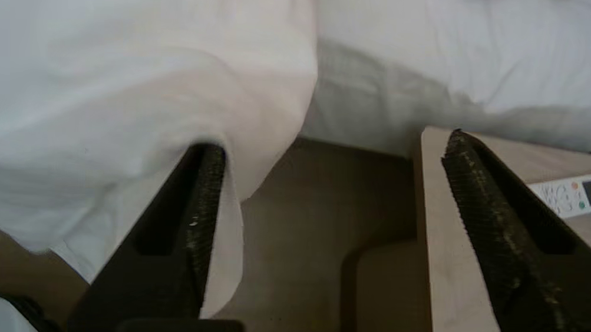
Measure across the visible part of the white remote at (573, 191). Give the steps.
True size ≈ 5.1 cm
Edge pixels: (571, 177), (577, 215)
Size in the image = √((577 − 571)² + (215 − 177)²) = 38 px
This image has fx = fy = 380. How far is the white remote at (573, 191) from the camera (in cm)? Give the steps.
Depth = focal length × true size / size in the image = 380 × 5.1 / 38 = 51.0 cm
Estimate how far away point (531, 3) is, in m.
0.507
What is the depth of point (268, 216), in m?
0.863
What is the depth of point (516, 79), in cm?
48.7
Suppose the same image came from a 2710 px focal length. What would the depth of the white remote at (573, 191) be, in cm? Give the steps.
Depth = focal length × true size / size in the image = 2710 × 5.1 / 38 = 363.7 cm
